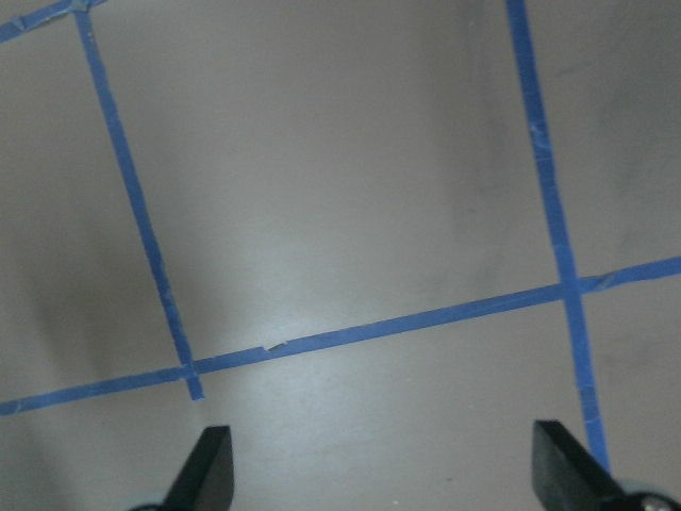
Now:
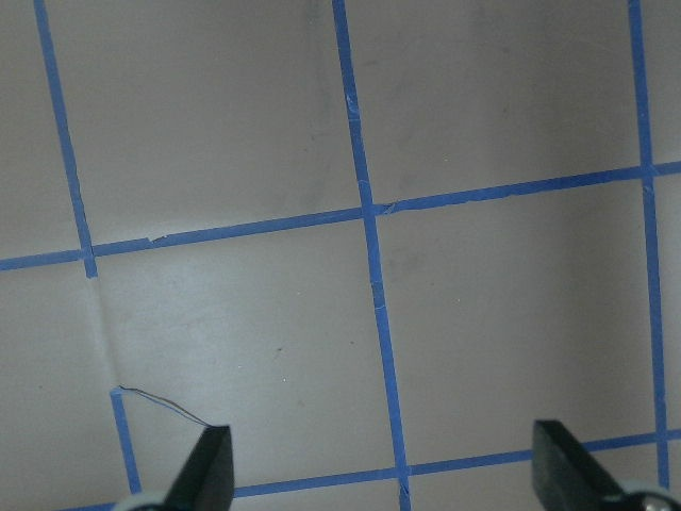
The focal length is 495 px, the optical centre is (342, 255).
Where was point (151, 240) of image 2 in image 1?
[267, 348]
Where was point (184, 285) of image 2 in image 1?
[316, 403]
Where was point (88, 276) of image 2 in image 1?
[193, 398]
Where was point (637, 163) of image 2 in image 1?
out of view
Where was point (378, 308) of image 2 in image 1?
[590, 421]
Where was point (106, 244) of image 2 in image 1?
[212, 357]
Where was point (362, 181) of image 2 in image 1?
[559, 247]
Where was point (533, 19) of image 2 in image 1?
out of view
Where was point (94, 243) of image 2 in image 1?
[196, 357]
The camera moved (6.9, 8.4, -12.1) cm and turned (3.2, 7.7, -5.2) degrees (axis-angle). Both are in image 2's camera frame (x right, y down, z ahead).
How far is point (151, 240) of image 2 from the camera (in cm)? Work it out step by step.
In image 1: (267, 348)
Lens distortion: small
With the camera's turn undone = (267, 348) rotated by (-3.2, -7.7, 5.2) degrees = (186, 370)
Disparity in y = 370 - 240 = 130 px
Pixels from centre = 370 - 255 = 115 px
Depth = (focal length * move down - pixels from centre * move ahead) / disparity = (495 * 8.4 - 115 * (-12.1)) / 130 = (4158 - (-1391.5)) / 130 = 5549.5 / 130 = 42.7 cm
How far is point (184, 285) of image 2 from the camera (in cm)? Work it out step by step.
In image 1: (316, 403)
Lens distortion: small
With the camera's turn undone = (316, 403) rotated by (-3.2, -7.7, 5.2) degrees = (232, 431)
Disparity in y = 431 - 285 = 146 px
Pixels from centre = 431 - 255 = 176 px
Depth = (focal length * move down - pixels from centre * move ahead) / disparity = (495 * 8.4 - 176 * (-12.1)) / 146 = (4158 - (-2129.6)) / 146 = 6287.6 / 146 = 43.1 cm
